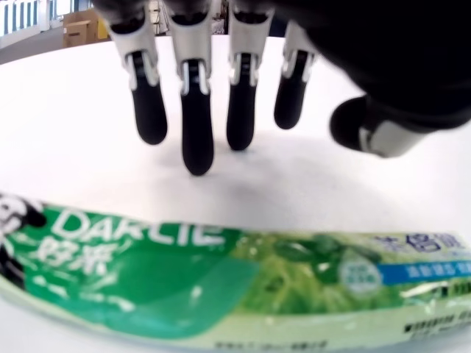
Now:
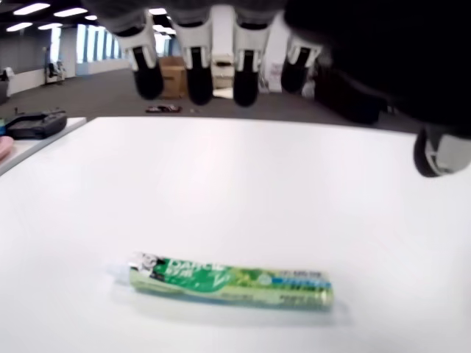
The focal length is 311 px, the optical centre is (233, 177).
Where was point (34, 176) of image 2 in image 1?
out of view
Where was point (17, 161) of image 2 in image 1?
out of view
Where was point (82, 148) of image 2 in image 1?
out of view
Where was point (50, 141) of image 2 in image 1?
out of view
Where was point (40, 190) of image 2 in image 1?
out of view
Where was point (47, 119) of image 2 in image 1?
out of view
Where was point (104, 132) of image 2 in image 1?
out of view
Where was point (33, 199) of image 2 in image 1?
out of view
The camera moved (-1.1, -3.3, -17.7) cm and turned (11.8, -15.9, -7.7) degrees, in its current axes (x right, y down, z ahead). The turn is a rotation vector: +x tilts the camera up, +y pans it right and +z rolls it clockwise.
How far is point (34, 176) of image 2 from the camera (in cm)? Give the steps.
Match in image 1: out of view, so can't triangulate
Depth ≈ 37.9 cm
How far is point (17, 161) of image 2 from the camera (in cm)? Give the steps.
Match in image 1: out of view, so can't triangulate
Depth ≈ 42.5 cm
